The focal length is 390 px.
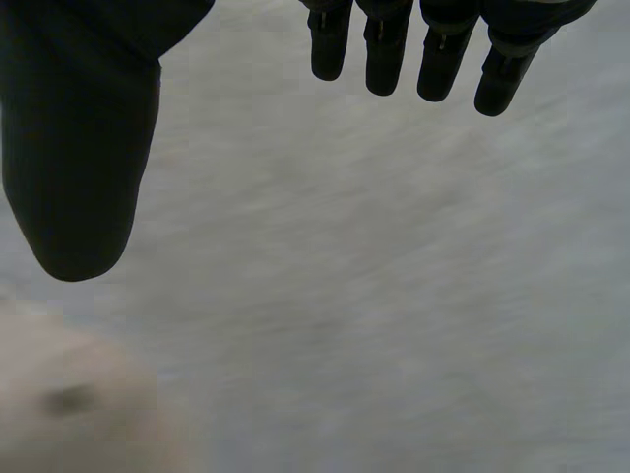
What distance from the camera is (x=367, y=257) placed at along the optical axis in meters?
0.660

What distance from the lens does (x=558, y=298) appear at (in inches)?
28.50

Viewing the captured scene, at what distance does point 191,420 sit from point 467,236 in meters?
0.560

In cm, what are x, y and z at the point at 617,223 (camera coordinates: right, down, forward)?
(58.9, -1.9, 73.9)

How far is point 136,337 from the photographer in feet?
1.981

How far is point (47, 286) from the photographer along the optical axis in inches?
22.78

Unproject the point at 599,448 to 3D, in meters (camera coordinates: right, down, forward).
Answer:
(0.563, 0.421, 0.751)

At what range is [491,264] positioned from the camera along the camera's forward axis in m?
0.698

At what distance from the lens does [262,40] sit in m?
0.615

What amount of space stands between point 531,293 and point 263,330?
494 millimetres

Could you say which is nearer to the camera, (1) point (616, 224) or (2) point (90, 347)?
(2) point (90, 347)

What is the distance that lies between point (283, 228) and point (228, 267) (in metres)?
0.107

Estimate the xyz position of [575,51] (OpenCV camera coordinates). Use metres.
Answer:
(0.488, -0.336, 0.710)

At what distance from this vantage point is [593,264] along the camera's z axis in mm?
733

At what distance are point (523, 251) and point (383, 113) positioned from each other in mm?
360

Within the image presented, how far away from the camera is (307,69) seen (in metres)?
0.629

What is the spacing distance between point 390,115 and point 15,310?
66.1 centimetres

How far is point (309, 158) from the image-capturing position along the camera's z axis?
2.087 feet

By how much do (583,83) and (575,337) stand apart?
0.478 metres
